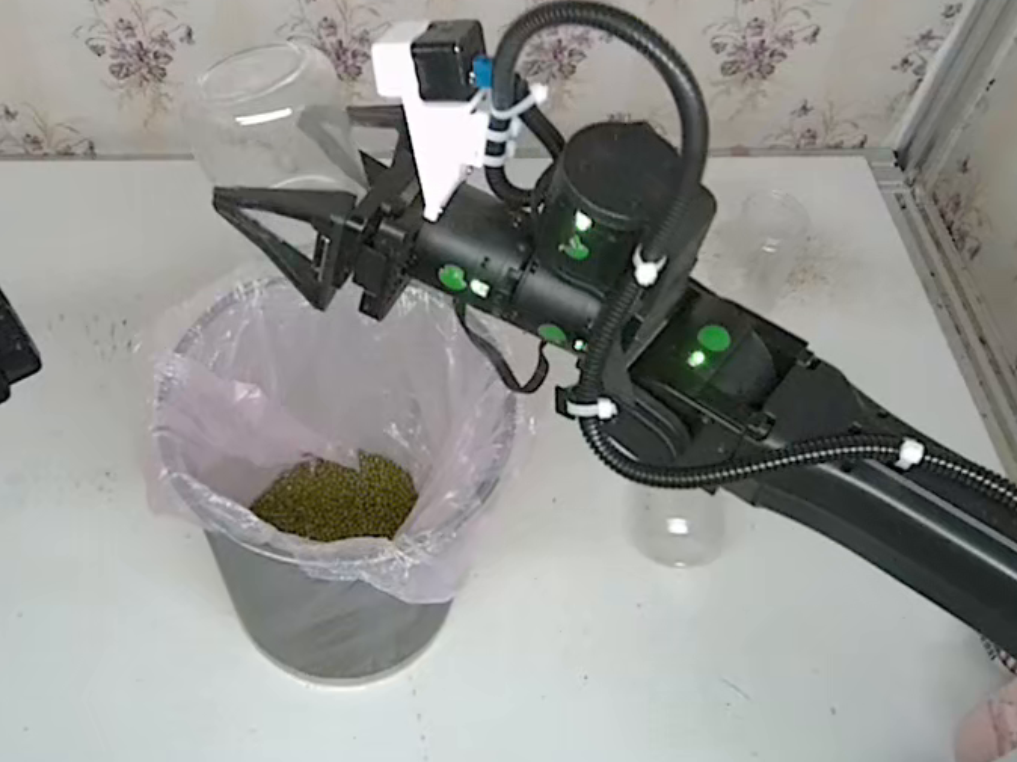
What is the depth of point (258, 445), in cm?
83.9
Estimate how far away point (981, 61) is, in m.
1.16
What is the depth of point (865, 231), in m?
1.20
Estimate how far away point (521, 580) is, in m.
0.92
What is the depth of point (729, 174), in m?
1.25
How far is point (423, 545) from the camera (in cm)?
65.0
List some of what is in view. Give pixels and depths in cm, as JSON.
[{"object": "green mung beans pile", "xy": [362, 495], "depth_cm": 92.5}]
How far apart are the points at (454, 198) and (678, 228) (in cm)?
12.5
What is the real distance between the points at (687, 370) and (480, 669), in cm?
45.7
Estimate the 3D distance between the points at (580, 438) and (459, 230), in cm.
11.7
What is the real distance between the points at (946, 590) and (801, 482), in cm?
7.3
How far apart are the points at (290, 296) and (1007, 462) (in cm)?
69.9
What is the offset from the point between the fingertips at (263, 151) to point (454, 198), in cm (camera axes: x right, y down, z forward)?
10.0, 2.8, -4.4
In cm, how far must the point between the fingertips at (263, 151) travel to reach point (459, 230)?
12.2
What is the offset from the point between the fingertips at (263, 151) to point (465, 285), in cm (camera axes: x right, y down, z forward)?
10.6, 7.2, -4.4
